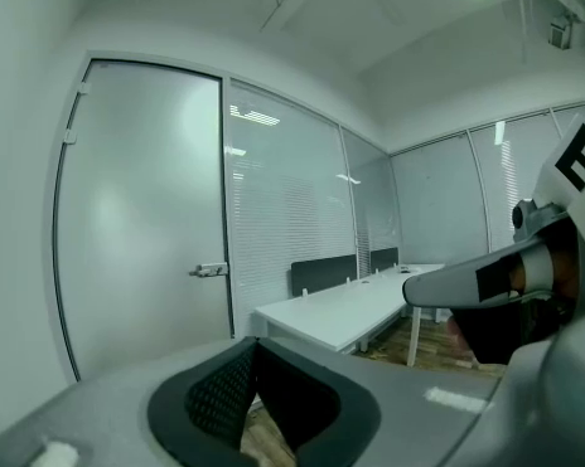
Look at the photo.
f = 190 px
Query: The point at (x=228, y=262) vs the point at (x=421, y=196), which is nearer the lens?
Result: point at (x=228, y=262)
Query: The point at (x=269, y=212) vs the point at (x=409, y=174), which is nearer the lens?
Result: point at (x=269, y=212)
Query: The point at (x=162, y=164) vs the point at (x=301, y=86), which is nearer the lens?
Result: point at (x=162, y=164)
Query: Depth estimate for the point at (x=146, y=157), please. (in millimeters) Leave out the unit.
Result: 745
